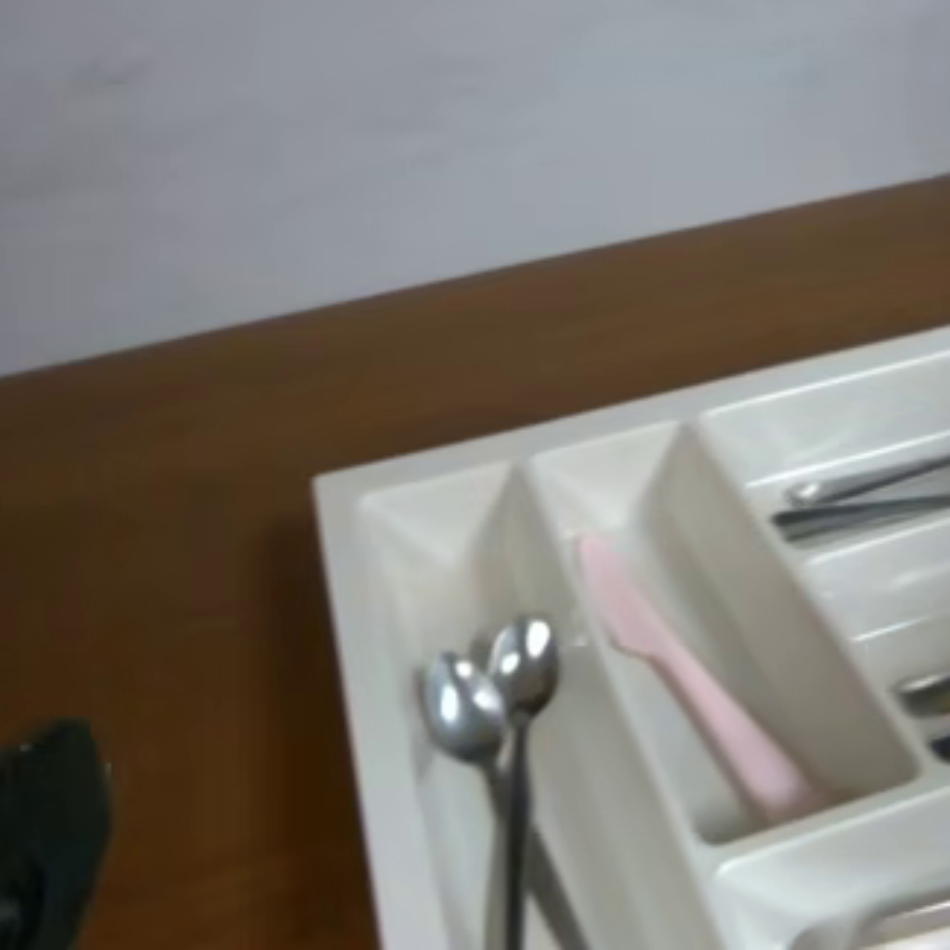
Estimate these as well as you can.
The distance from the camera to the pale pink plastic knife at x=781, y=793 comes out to 13 inches.
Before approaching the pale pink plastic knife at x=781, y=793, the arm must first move 3 inches to the right and 8 inches down.
